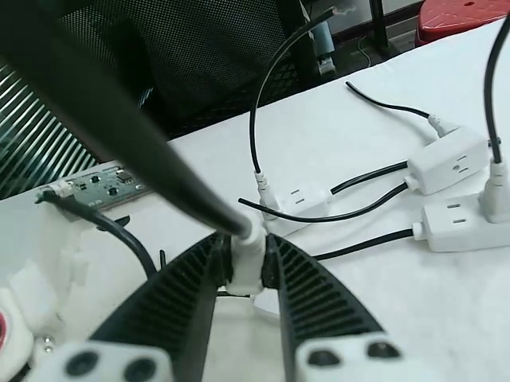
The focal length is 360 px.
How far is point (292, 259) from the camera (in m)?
0.12
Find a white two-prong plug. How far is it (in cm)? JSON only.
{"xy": [245, 270], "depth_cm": 12.6}
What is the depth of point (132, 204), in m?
0.40
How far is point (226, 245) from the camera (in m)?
0.12
